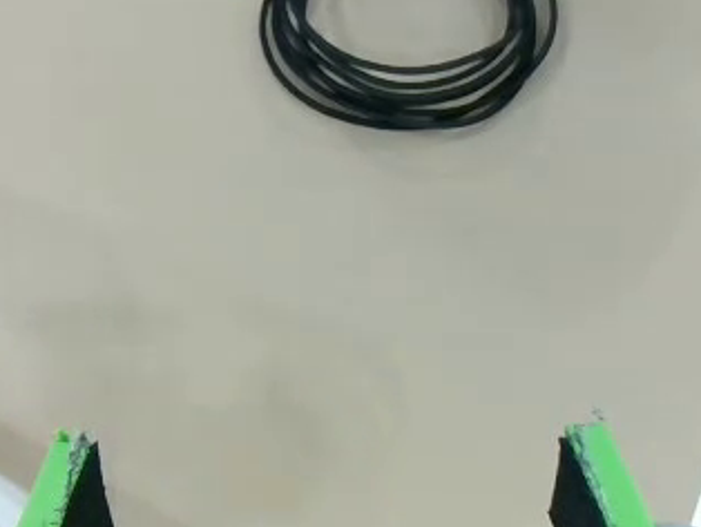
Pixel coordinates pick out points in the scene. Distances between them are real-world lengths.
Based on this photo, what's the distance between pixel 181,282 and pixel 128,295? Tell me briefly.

3.0 cm

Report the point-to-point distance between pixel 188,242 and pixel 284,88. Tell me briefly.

~10.0 cm

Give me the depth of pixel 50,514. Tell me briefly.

Estimated at 11.2 cm.

